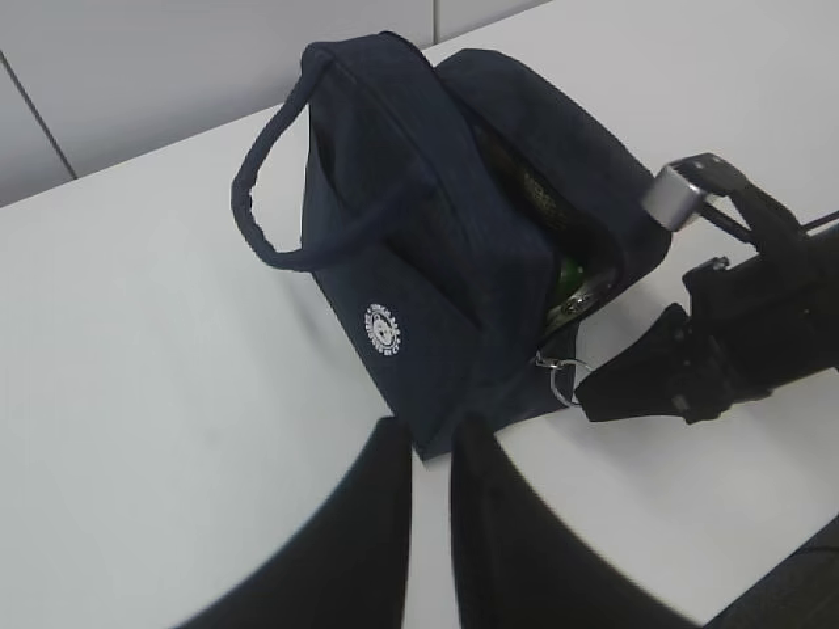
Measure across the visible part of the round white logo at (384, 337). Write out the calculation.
True size ≈ 3.3 cm
Edge pixels: (372, 305), (392, 355)
Size in pixels = √((392 - 372)² + (355 - 305)²) = 54 px
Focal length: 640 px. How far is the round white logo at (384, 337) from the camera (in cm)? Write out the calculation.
Depth = focal length · true size / size in pixels = 640 · 3.3 / 54 = 39.1 cm
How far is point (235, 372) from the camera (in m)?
0.47
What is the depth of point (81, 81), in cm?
56.7
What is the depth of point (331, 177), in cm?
39.0
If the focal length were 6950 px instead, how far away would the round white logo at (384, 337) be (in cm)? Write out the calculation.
Depth = focal length · true size / size in pixels = 6950 · 3.3 / 54 = 424.7 cm
